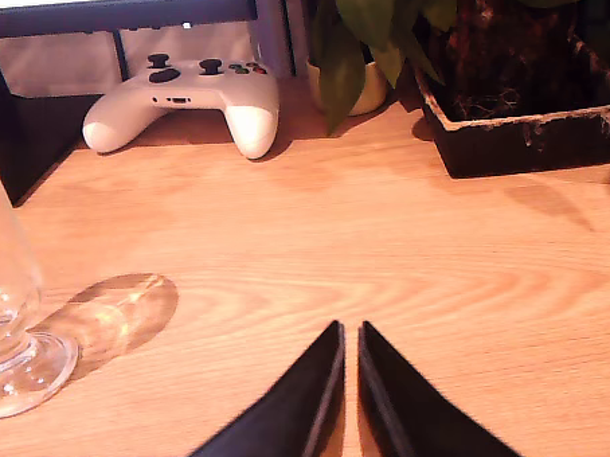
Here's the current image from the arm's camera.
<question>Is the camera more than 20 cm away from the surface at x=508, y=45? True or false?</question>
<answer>true</answer>
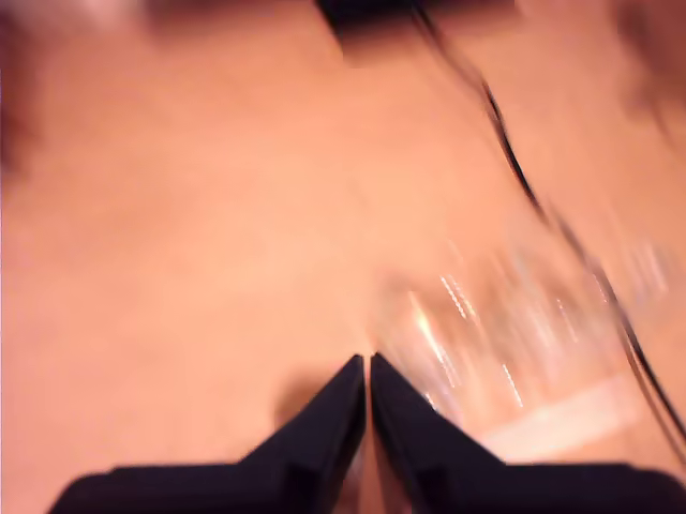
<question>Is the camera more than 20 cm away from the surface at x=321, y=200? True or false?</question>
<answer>true</answer>
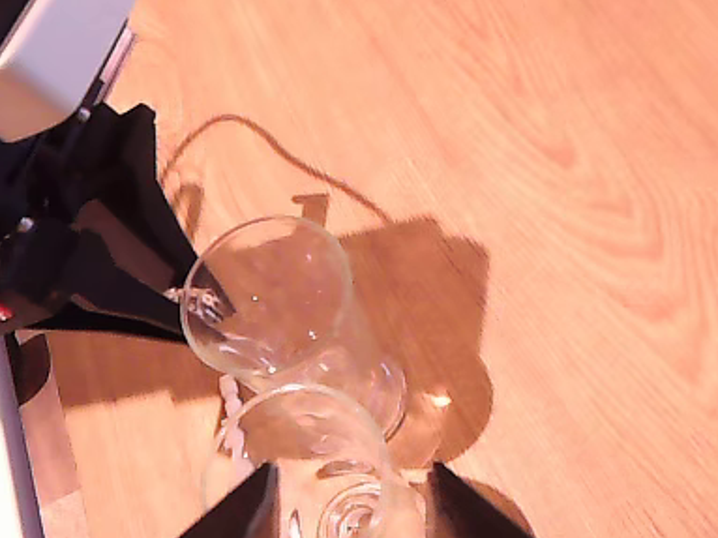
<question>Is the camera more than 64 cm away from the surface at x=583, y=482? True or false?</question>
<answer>false</answer>
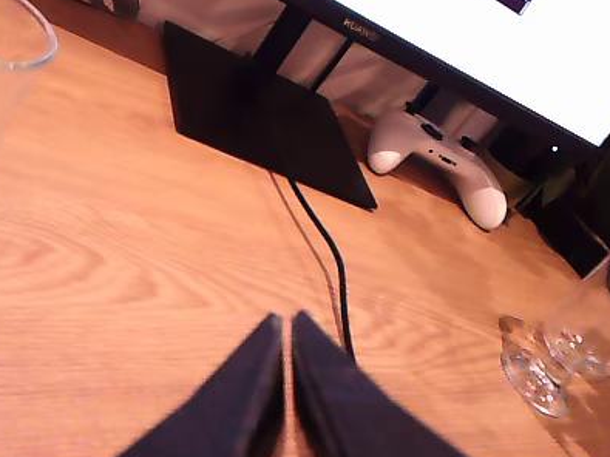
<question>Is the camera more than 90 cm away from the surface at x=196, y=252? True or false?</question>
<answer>false</answer>
